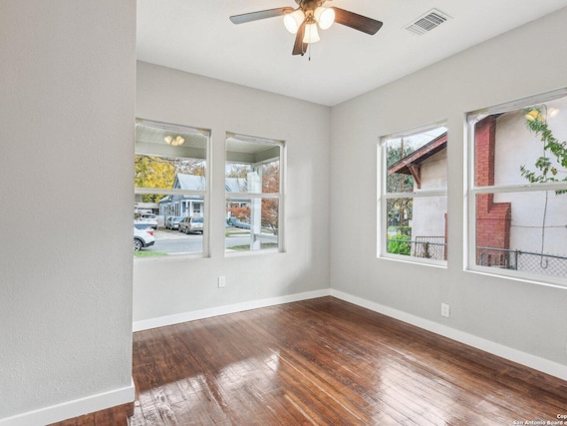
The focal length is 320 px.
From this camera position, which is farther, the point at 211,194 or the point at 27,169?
the point at 211,194

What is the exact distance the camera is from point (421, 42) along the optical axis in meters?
2.94

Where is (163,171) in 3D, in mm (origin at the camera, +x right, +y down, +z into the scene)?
(-1356, -474, 3563)

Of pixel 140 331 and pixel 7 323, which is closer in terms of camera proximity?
pixel 7 323

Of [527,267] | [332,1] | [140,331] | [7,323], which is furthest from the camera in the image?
[140,331]

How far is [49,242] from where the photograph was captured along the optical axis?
190cm

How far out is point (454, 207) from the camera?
126 inches

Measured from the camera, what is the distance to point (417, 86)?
11.7 ft

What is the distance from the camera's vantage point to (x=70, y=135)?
195 cm

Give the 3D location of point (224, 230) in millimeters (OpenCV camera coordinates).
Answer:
(-724, 221, 3873)

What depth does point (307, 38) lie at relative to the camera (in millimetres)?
2303

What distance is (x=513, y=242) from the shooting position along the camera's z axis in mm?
2891

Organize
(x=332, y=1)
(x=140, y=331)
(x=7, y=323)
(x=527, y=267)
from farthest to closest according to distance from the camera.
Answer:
(x=140, y=331) → (x=527, y=267) → (x=332, y=1) → (x=7, y=323)

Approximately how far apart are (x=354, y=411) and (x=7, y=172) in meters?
2.54

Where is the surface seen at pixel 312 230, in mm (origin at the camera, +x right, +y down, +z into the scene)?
(424, 265, 4654)

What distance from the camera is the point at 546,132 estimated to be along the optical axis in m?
2.69

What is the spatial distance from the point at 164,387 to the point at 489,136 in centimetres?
356

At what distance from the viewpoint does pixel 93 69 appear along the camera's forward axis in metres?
2.00

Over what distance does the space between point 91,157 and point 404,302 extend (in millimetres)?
3440

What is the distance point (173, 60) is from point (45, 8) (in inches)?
59.9

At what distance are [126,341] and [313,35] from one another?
2514mm

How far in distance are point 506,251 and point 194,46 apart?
3.50 meters

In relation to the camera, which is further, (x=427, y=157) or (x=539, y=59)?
(x=427, y=157)
